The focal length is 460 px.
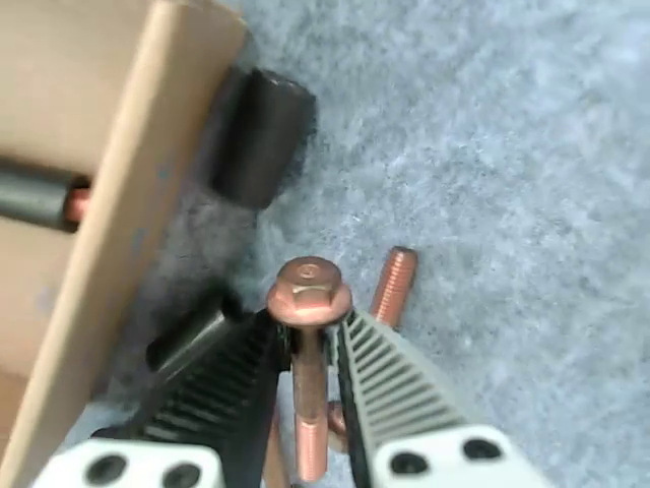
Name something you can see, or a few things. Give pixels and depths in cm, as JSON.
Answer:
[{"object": "cardboard box", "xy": [112, 204], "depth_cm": 9.3}, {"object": "bolt", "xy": [309, 294], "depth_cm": 10.9}]

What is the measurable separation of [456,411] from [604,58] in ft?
0.33

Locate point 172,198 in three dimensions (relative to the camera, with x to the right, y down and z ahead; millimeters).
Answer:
(-46, -14, 139)

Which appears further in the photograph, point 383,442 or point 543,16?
point 543,16

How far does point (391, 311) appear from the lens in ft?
0.48

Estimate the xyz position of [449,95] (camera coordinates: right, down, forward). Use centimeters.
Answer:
(3.4, -4.1, 12.6)

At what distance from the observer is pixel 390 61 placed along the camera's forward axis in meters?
0.12

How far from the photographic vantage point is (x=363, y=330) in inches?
4.40

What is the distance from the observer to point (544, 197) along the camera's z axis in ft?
0.45

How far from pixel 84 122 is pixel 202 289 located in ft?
0.20

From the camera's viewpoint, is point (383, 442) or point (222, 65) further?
point (222, 65)

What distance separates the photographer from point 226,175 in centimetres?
12.5

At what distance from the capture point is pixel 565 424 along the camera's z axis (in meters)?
0.17

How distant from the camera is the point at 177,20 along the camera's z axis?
77 mm

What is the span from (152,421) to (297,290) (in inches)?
1.61

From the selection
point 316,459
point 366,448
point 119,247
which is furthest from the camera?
point 316,459

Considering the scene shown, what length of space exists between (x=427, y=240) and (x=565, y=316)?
5.4 cm

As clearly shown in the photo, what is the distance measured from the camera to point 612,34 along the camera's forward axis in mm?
118
